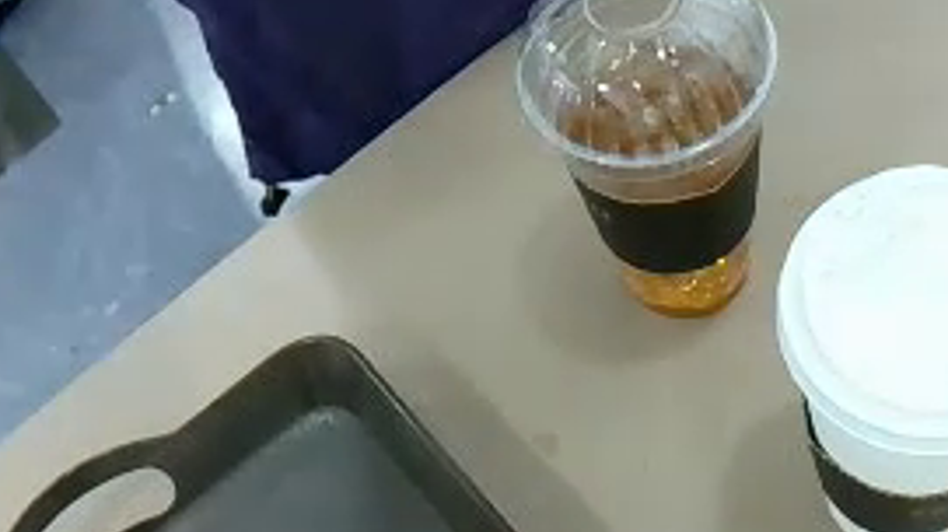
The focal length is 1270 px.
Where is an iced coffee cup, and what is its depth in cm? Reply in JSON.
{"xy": [648, 57], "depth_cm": 43.3}
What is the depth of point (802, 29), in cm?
61.2
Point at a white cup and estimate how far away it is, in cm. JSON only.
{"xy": [928, 299], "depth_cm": 34.7}
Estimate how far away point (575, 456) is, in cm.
52.9
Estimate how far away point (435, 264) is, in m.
0.59
